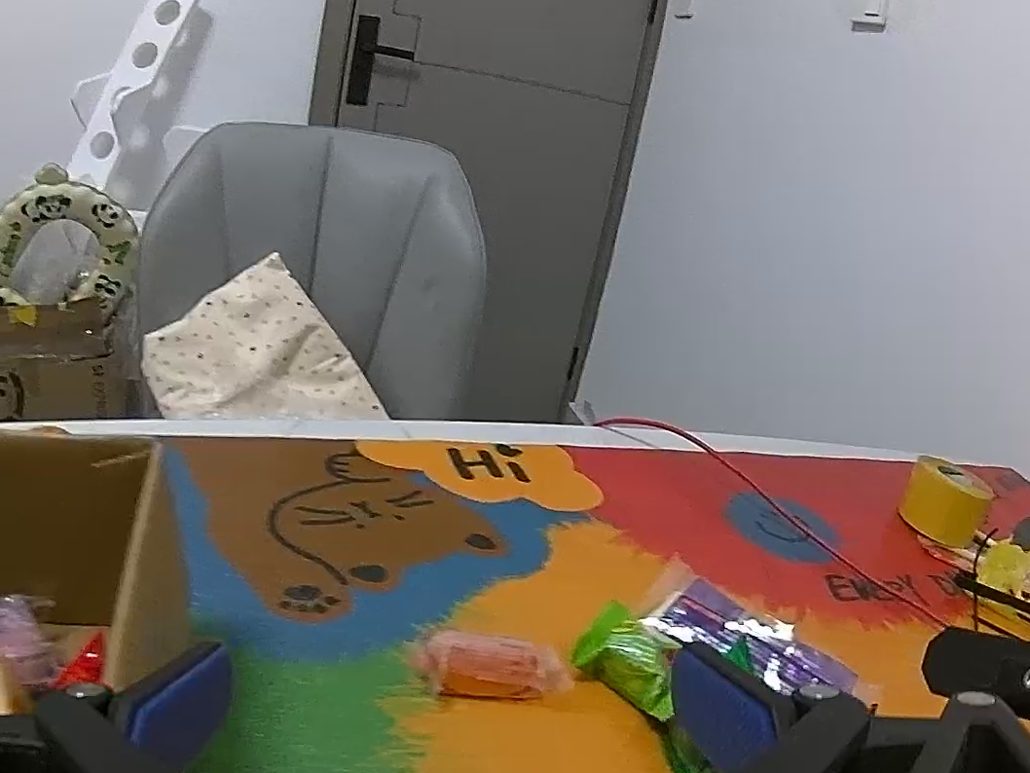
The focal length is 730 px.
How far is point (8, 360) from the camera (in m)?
1.422
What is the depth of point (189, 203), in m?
0.876
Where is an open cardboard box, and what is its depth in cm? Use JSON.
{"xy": [139, 548], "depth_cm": 20.8}
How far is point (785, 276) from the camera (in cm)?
128.3
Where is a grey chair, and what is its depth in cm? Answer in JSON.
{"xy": [324, 256], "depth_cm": 98.5}
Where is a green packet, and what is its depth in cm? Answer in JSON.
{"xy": [632, 664], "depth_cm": 31.8}
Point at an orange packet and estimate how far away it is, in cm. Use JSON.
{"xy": [485, 667], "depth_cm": 31.0}
